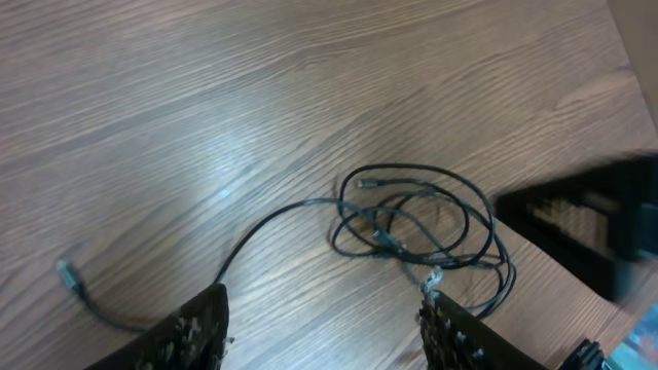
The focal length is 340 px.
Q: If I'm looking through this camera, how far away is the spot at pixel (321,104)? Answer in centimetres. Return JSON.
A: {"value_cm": 41.3}
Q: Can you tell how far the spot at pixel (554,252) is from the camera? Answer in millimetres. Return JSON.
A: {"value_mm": 172}
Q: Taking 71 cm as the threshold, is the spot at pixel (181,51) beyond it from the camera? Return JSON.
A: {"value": false}
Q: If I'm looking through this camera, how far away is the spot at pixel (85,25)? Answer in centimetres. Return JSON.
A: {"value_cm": 32.7}
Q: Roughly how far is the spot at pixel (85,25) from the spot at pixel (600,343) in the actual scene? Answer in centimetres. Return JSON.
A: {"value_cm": 86.5}
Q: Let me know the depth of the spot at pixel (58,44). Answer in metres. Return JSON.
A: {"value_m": 0.318}
